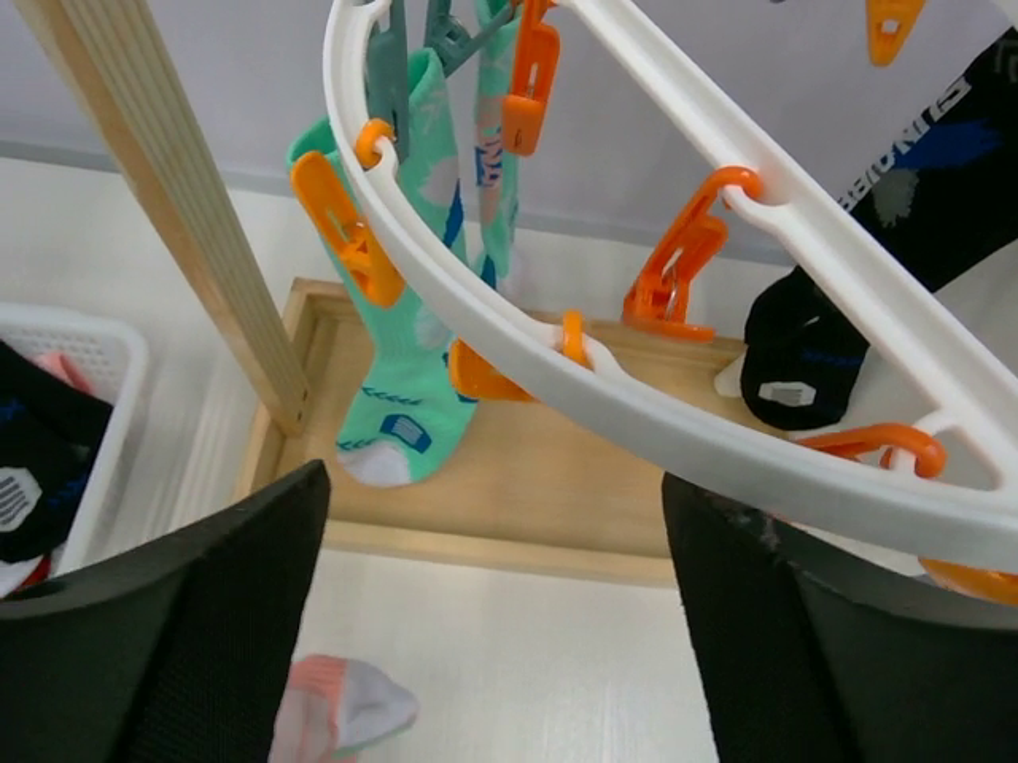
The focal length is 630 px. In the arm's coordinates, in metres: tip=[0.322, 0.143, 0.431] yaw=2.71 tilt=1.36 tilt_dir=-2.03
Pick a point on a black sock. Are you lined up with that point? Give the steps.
Black sock: pixel (934, 199)
Spot straight below the gripper: (493, 471)
Offset right in the picture ≈ 0.244 m
Offset up in the picture ≈ 0.193 m
Picture right, in the arm's axes = (cos(yaw), sin(yaw)) = (cos(2.71), sin(2.71)) = (-0.908, 0.418)
Picture up, in the arm's axes = (-sin(yaw), cos(yaw)) = (-0.418, -0.908)
Move = offset right × picture right + offset up × picture up = 0.244 × (-0.908, 0.418) + 0.193 × (-0.418, -0.908) = (-0.302, -0.073) m
Goal = tip + move = (0.322, 0.143) + (-0.302, -0.073) = (0.020, 0.070) m
Distance to move = √((-0.302)² + (-0.073)²) = 0.311 m
Lined up (within 0.02 m)? 0.311 ≥ 0.02, so no
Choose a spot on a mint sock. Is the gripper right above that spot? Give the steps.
Mint sock: pixel (404, 422)
Spot straight below the gripper: (493, 471)
Offset right in the picture ≈ -0.046 m
Offset up in the picture ≈ 0.159 m
Picture right, in the arm's axes = (cos(yaw), sin(yaw)) = (cos(2.71), sin(2.71)) = (-0.908, 0.418)
Picture up, in the arm's axes = (-sin(yaw), cos(yaw)) = (-0.418, -0.908)
Move = offset right × picture right + offset up × picture up = -0.046 × (-0.908, 0.418) + 0.159 × (-0.418, -0.908) = (-0.025, -0.164) m
Goal = tip + move = (0.322, 0.143) + (-0.025, -0.164) = (0.297, -0.021) m
Distance to move = √((-0.025)² + (-0.164)²) = 0.166 m
Lined up (within 0.02 m)? 0.166 ≥ 0.02, so no
